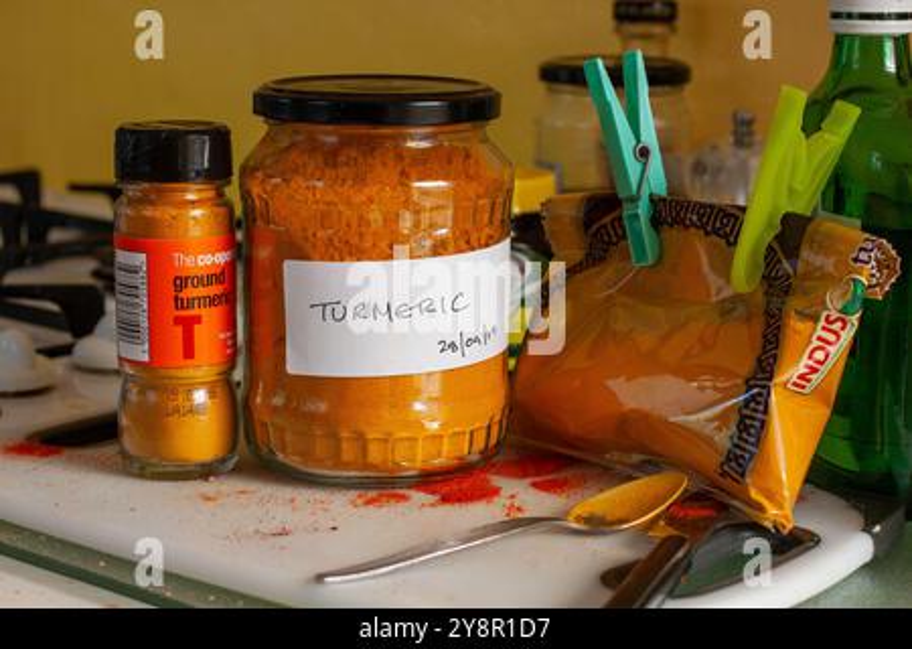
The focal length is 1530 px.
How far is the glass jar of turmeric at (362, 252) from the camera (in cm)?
74.3
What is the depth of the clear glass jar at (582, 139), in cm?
111.0
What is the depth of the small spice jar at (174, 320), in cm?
76.1
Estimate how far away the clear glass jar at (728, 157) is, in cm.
107.2
